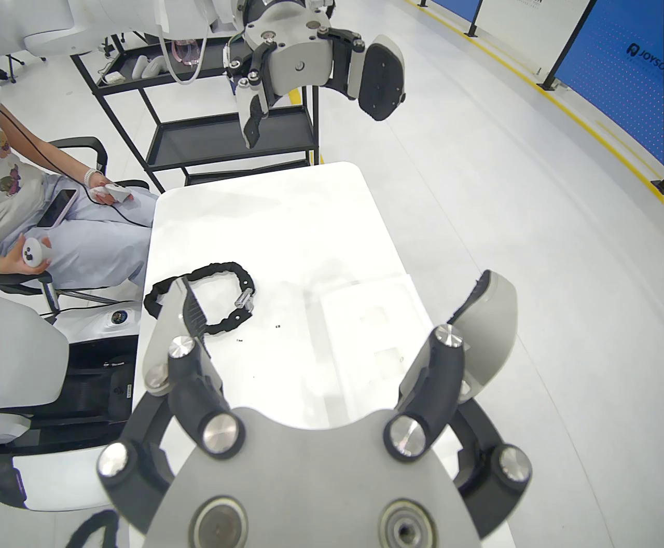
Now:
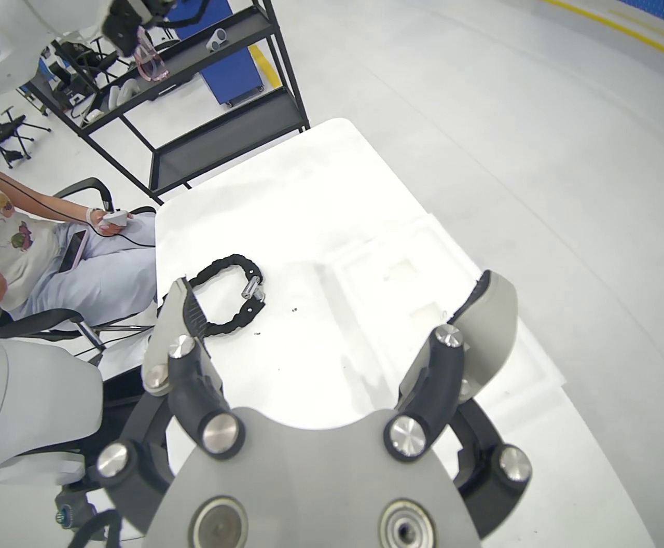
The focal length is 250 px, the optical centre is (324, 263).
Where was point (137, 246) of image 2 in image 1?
[126, 221]
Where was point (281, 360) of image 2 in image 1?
[257, 369]
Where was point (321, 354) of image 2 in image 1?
[293, 371]
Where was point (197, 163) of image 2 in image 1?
[201, 152]
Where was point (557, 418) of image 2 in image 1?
hidden
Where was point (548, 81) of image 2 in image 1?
[527, 170]
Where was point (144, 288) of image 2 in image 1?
[124, 264]
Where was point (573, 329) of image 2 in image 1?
[496, 386]
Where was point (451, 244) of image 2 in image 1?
[418, 303]
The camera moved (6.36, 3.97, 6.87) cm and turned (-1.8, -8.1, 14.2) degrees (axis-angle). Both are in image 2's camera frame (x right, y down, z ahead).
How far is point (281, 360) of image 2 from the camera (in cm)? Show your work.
Match in image 1: (257, 369)
Lens distortion: small
Corrected for the turn = (257, 369) rotated by (1.8, 8.1, -14.2) degrees = (320, 366)
Disparity in x = 320 - 281 = 39 px
Pixels from centre = 320 - 324 = -4 px
Depth = (focal length · move right - pixels from centre · move ahead) / disparity = (250 · 6.36 - (-4) · 6.87) / 39 = (1590 - (-27.48)) / 39 = 1617.48 / 39 = 41.5 cm
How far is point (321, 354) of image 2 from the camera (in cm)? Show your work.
Match in image 1: (293, 371)
Lens distortion: small
Corrected for the turn = (293, 371) rotated by (1.8, 8.1, -14.2) degrees = (354, 362)
Disparity in x = 354 - 321 = 33 px
Pixels from centre = 354 - 324 = 30 px
Depth = (focal length · move right - pixels from centre · move ahead) / disparity = (250 · 6.36 - 30 · 6.87) / 33 = (1590 - 206.1) / 33 = 1383.9 / 33 = 41.9 cm
